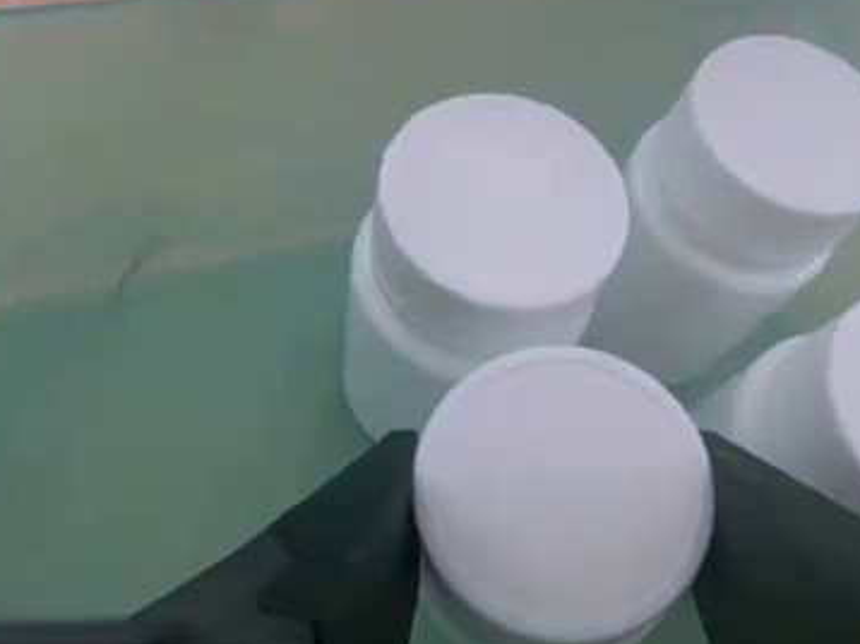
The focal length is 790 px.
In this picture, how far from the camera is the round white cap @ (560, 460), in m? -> About 0.094 meters
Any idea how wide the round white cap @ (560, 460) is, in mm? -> About 35 millimeters
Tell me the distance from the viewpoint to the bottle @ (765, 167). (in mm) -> About 118 millimeters
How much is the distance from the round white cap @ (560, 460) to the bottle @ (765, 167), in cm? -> About 5.8 centimeters
